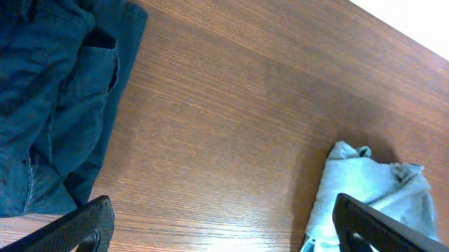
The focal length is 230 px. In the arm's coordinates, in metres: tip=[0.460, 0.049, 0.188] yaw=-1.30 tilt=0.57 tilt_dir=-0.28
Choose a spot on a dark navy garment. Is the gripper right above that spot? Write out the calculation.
Dark navy garment: at (71, 38)
Spot straight below the gripper: (173, 156)
Offset right in the picture ≈ -0.088 m
Offset up in the picture ≈ 0.102 m
Picture right, in the arm's axes = (cos(yaw), sin(yaw)) = (cos(-1.30), sin(-1.30)) = (0.267, -0.964)
Picture up, in the arm's axes = (-sin(yaw), cos(yaw)) = (0.964, 0.267)
Move = offset right × picture right + offset up × picture up = -0.088 × (0.267, -0.964) + 0.102 × (0.964, 0.267) = (0.075, 0.112) m
New position = tip + move = (0.460, 0.049) + (0.075, 0.112) = (0.535, 0.161) m
Distance to move = √(0.075² + 0.112²) = 0.135 m
Lined up (within 0.02 m)? 0.135 ≥ 0.02, so no
